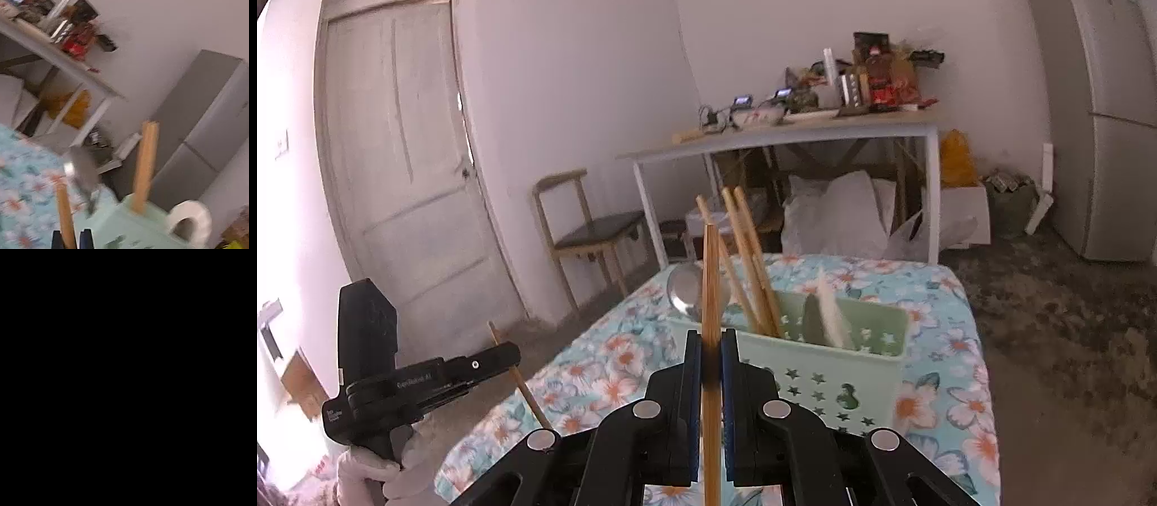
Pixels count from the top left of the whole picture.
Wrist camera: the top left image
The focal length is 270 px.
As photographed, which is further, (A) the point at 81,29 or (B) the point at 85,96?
(B) the point at 85,96

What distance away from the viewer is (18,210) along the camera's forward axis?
13.24 inches

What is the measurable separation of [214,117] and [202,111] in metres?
0.117

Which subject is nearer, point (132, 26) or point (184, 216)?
point (184, 216)

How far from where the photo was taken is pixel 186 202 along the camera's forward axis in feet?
1.062

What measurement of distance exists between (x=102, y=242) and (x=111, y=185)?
2.121 m

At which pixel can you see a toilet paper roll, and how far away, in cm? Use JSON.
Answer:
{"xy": [190, 220], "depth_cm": 30.5}

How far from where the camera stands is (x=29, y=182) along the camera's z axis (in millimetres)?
416

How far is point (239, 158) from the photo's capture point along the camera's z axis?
2307mm

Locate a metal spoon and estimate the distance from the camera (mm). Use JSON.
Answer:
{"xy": [82, 170], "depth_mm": 276}

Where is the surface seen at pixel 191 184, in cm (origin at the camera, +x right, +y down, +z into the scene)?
(59.3, 49.4, 221.6)

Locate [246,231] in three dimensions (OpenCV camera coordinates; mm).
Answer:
(843, 645, 1535)

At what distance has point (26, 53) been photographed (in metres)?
1.803

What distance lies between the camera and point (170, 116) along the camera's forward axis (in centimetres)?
228.7

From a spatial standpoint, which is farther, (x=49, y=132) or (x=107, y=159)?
(x=107, y=159)

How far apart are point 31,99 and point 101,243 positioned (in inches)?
54.57

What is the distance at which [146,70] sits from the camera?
2357 millimetres

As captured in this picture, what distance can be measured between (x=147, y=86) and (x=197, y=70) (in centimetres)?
49.3

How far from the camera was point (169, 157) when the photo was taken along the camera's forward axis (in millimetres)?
2058
